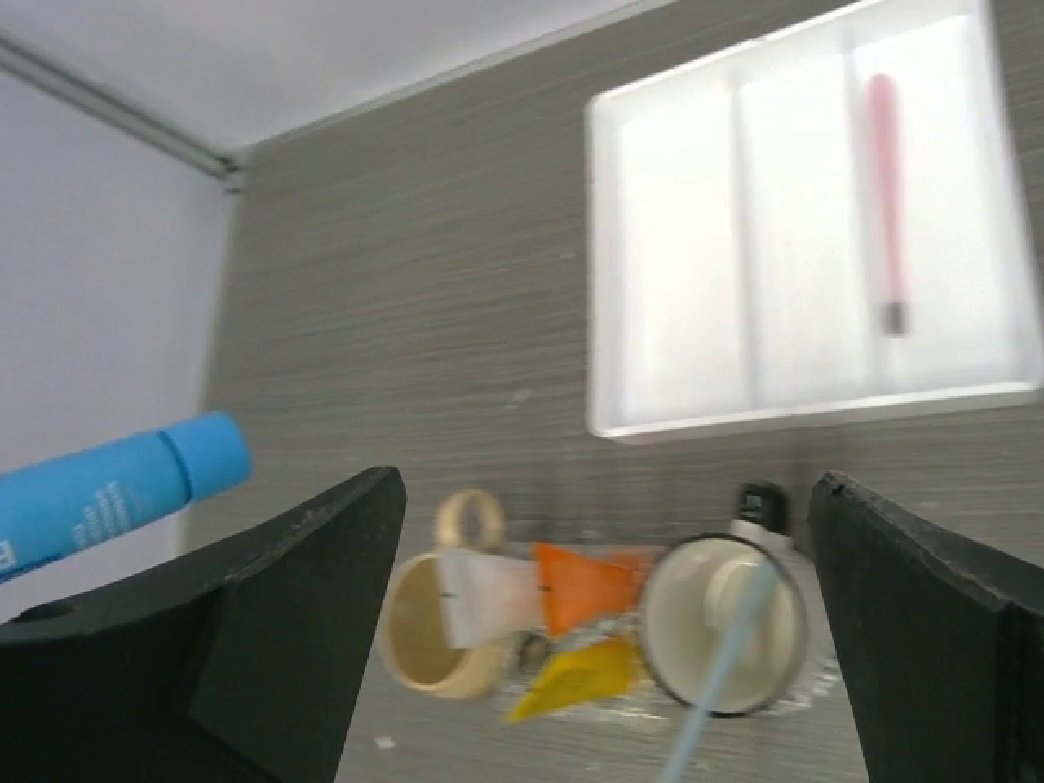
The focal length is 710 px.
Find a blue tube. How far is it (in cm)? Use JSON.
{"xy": [13, 521], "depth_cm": 20.5}
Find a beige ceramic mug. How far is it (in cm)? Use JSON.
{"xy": [446, 672], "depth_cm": 46.1}
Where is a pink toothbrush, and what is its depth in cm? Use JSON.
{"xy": [883, 85], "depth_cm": 47.1}
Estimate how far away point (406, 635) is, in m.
0.476
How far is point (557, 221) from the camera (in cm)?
58.6
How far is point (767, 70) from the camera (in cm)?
50.8
